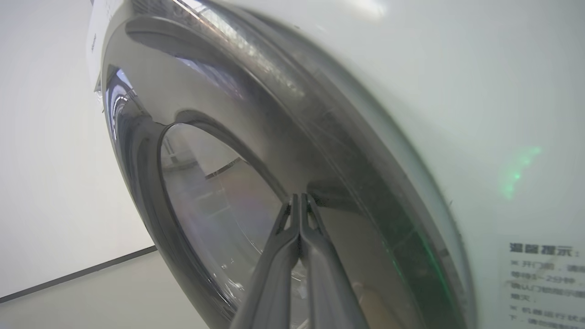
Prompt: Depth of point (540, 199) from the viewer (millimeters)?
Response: It's about 68 mm away.

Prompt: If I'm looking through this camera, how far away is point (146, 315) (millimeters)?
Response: Roughly 854 mm from the viewpoint.

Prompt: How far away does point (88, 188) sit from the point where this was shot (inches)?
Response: The depth is 47.2 in.

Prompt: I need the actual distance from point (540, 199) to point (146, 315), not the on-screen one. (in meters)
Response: Somewhere around 1.180 m.

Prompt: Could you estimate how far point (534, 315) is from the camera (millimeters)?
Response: Roughly 77 mm.

